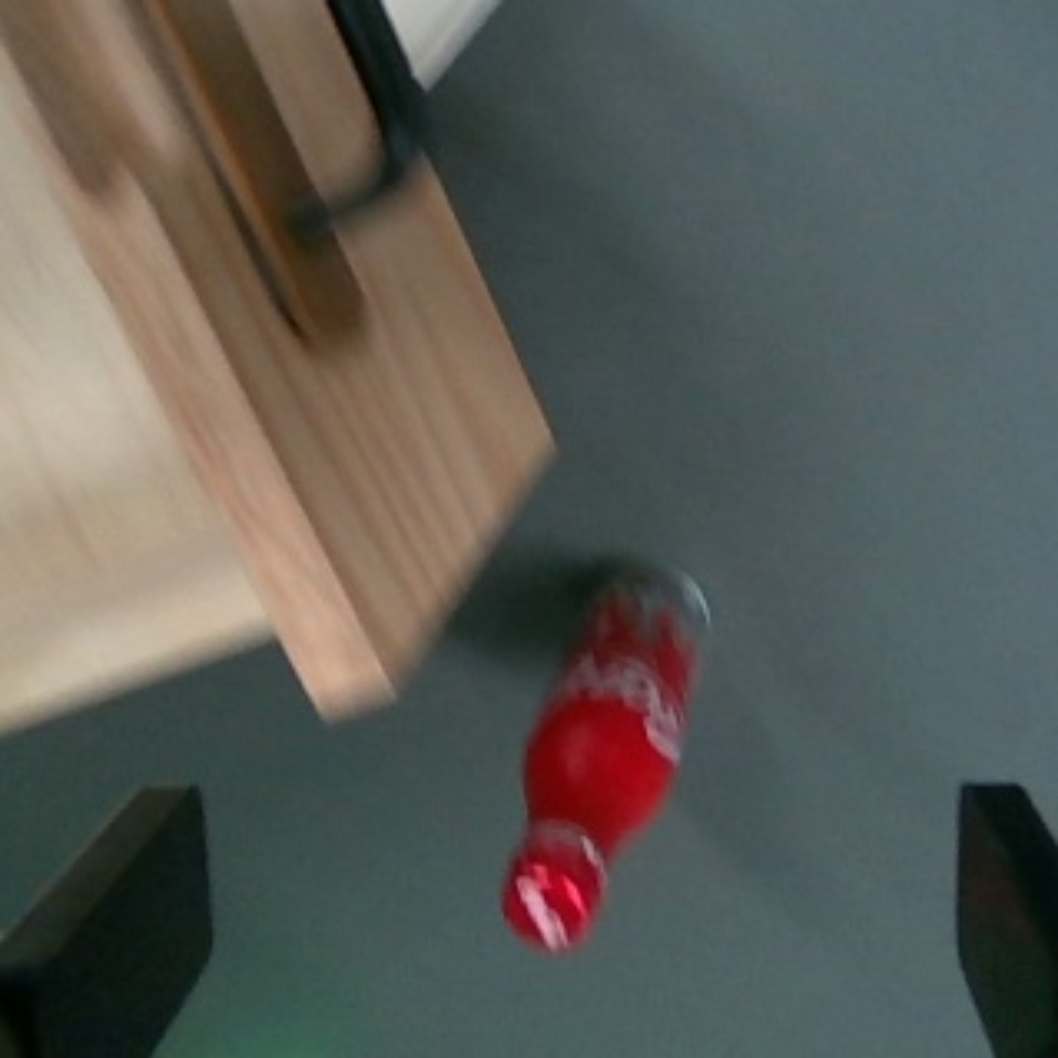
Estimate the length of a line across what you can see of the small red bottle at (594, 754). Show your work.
Real span ≈ 5.2 cm
Edges: (532, 726), (671, 790)
Span in the image = sqrt((671 - 532)^2 + (790 - 726)^2) = 153 px
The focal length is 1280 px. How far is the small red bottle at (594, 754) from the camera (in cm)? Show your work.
Depth = focal length * real span / span in the image = 1280 * 5.2 / 153 = 43.5 cm
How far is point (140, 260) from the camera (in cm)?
20.4
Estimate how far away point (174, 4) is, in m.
0.23
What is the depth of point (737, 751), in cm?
56.4
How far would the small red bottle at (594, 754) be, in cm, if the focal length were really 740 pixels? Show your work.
Depth = focal length * real span / span in the image = 740 * 5.2 / 153 = 25.2 cm
